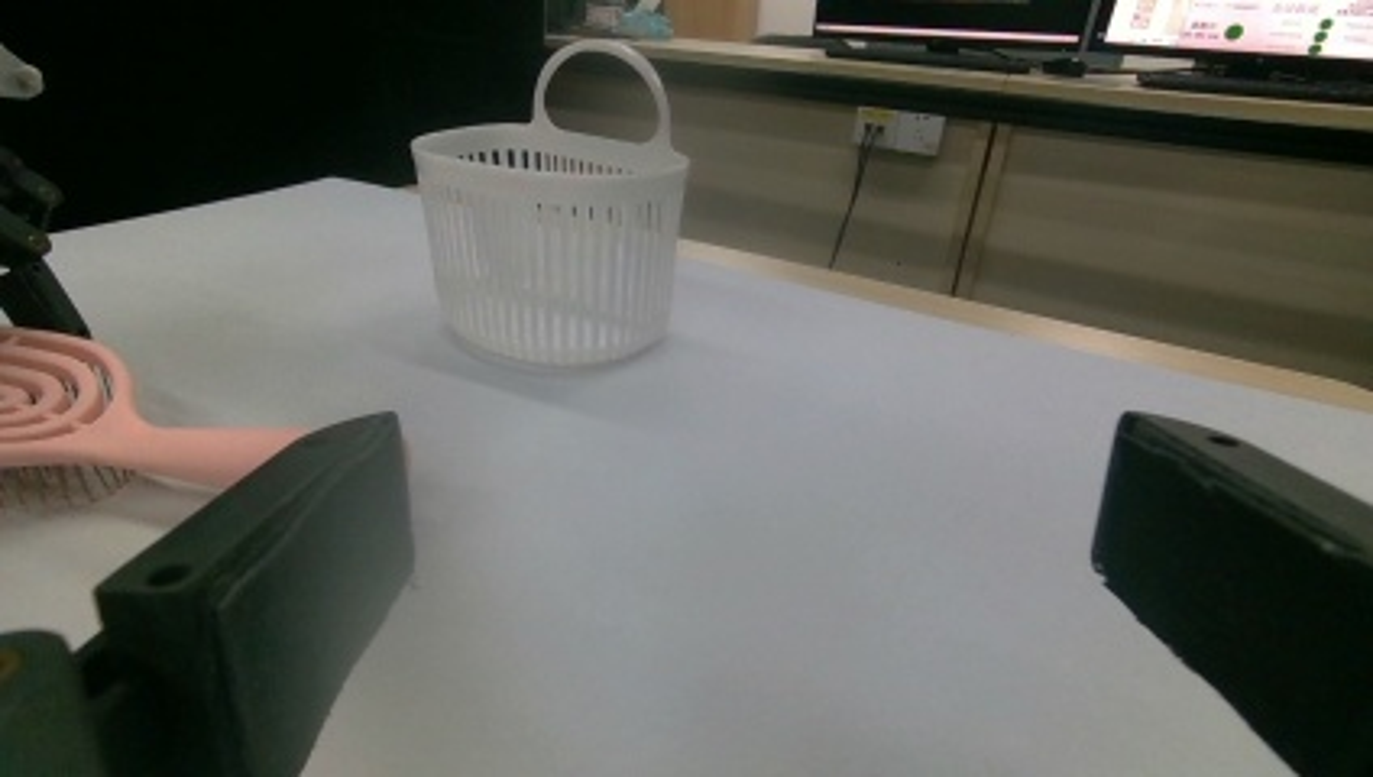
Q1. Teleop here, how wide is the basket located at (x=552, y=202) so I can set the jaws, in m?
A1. 0.123 m.

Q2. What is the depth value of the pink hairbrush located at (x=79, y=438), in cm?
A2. 22.9 cm.

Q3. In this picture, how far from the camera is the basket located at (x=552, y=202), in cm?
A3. 29.7 cm.

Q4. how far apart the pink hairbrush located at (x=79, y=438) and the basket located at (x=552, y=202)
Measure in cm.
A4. 18.4 cm.

